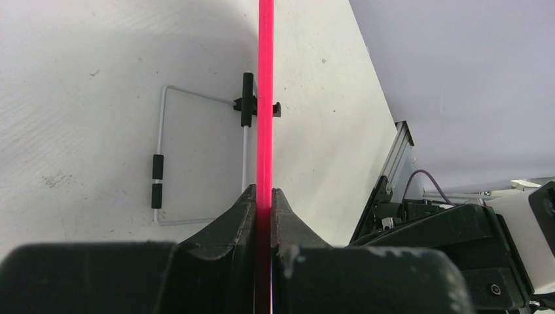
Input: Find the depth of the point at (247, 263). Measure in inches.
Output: About 3.3 in
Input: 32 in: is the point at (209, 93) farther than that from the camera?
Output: No
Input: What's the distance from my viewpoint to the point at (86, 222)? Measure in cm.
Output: About 25.7 cm
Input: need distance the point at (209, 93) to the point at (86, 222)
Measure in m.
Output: About 0.194 m
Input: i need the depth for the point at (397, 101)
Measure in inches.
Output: About 30.9 in
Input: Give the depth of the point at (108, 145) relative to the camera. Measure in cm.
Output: About 27.1 cm
